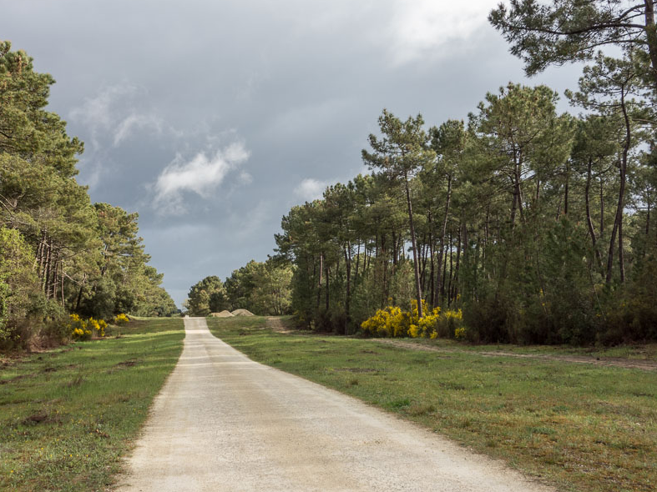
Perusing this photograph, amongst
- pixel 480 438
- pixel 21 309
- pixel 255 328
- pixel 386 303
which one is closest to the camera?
pixel 480 438

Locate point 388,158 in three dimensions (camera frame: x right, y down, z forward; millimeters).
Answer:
(5128, -7560, 39434)

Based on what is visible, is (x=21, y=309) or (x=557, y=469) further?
(x=21, y=309)

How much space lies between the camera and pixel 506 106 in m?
28.3

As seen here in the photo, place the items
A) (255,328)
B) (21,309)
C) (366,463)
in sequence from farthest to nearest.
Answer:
1. (255,328)
2. (21,309)
3. (366,463)

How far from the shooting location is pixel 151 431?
286 inches

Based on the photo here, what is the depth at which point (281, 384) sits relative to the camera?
12.4 metres

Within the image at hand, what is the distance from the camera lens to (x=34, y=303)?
27349mm

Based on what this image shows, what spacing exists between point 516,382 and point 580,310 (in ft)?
32.9

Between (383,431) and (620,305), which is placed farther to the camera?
(620,305)

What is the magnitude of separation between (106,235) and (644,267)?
192 feet

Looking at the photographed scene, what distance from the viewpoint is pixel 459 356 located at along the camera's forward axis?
18799 mm

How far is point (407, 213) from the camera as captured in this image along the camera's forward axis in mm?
43384

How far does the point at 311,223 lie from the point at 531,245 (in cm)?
3336

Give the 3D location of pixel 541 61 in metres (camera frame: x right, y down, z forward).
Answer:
(7.78, -6.77, 16.96)

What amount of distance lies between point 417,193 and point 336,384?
3184 cm

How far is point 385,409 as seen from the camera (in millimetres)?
8779

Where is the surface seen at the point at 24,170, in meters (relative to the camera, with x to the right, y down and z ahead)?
(-14.58, -3.62, 21.50)

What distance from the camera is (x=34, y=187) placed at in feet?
78.7

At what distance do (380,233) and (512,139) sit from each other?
2050cm

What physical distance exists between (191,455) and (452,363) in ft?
39.6

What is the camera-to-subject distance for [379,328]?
118 ft

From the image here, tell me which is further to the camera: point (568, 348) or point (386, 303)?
point (386, 303)
